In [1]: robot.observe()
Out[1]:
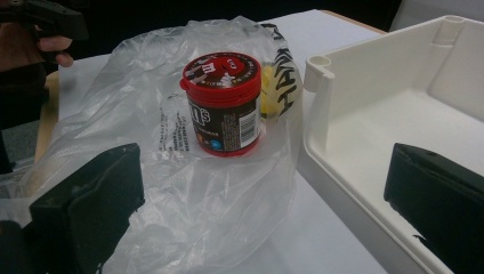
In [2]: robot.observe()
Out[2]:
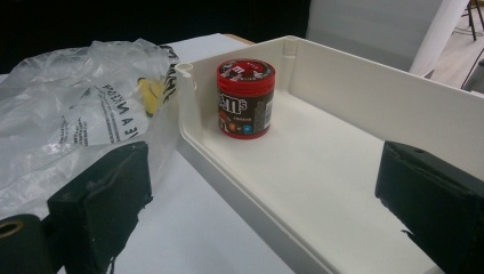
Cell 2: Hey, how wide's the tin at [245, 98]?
The tin at [245, 98]: about 58mm.

